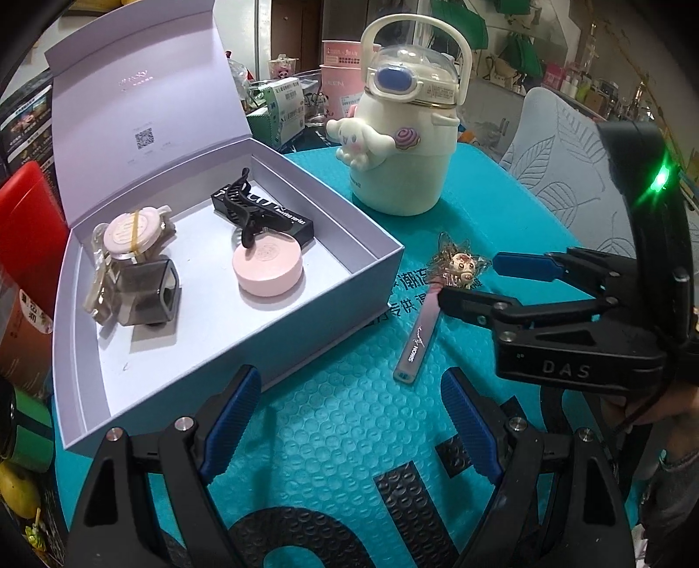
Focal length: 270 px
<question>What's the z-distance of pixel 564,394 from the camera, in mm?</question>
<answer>148</answer>
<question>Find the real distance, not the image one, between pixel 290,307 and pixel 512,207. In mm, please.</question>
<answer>304</answer>
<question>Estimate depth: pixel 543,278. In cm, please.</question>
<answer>15.7</answer>
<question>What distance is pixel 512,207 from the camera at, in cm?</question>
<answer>29.1</answer>
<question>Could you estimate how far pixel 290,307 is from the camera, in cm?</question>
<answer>18.0</answer>
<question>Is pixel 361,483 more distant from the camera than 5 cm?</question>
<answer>yes</answer>
